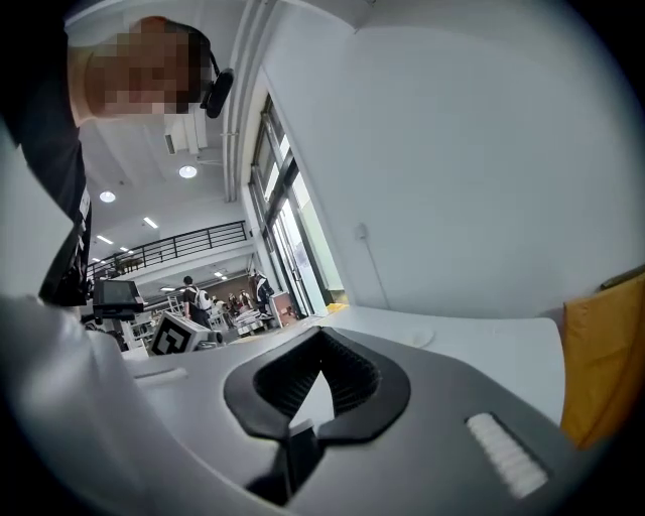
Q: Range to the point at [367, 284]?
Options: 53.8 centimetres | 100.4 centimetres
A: 100.4 centimetres
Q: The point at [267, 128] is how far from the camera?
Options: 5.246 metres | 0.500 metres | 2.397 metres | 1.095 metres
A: 2.397 metres
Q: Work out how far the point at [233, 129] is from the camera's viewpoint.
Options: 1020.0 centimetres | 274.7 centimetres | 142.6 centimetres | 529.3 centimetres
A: 274.7 centimetres
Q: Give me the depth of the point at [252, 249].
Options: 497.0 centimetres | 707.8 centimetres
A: 497.0 centimetres
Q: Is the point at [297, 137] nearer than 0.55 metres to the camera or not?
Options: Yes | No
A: No
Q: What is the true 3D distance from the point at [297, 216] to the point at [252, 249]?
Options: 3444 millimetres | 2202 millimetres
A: 3444 millimetres
